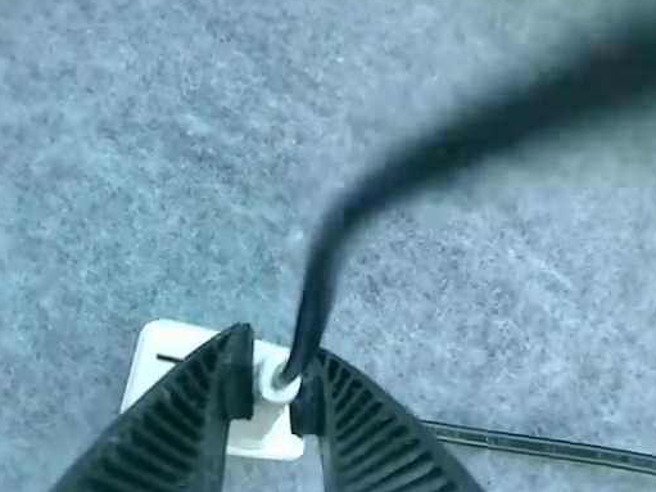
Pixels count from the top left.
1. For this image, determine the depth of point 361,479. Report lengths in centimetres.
9.0
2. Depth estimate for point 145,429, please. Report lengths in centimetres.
9.3
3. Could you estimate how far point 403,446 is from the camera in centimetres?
9.5
